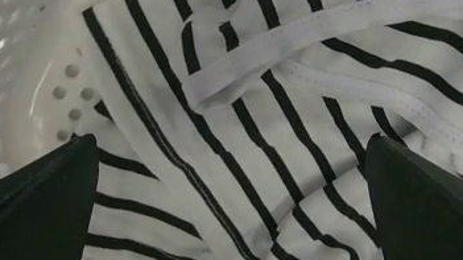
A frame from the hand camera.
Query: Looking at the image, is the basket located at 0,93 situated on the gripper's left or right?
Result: left
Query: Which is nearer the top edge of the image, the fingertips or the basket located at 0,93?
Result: the basket located at 0,93
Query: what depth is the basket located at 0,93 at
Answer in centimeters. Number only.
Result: 20.6
